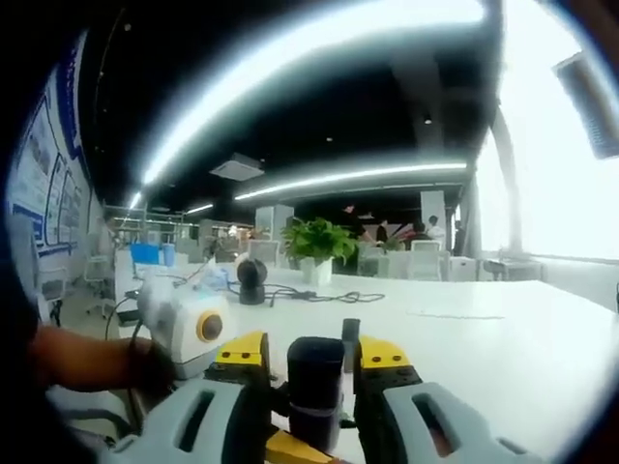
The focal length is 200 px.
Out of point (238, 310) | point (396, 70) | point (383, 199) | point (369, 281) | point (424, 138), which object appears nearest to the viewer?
point (238, 310)

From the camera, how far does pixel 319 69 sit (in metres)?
1.626

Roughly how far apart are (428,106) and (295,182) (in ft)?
10.452

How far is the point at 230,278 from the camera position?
2.760 ft

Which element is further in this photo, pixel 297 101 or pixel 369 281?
pixel 297 101

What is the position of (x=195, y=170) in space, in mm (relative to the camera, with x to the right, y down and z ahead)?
(-2600, -1420, 3580)

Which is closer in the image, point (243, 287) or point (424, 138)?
point (243, 287)

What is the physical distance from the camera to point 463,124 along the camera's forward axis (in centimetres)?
216.3

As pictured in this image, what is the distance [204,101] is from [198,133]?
797 millimetres

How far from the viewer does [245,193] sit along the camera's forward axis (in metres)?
4.838

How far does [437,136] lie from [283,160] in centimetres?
283.6

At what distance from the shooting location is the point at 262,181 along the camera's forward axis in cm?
452.9

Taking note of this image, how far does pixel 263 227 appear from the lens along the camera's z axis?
17.590 feet

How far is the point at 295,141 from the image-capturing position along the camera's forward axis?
10.160ft

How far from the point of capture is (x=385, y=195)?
203.08 inches

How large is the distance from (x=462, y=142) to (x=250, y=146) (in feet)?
12.110

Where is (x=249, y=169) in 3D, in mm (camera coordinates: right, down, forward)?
(-1393, -1354, 3733)

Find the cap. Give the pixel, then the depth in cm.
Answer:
(315, 379), 8.1 cm
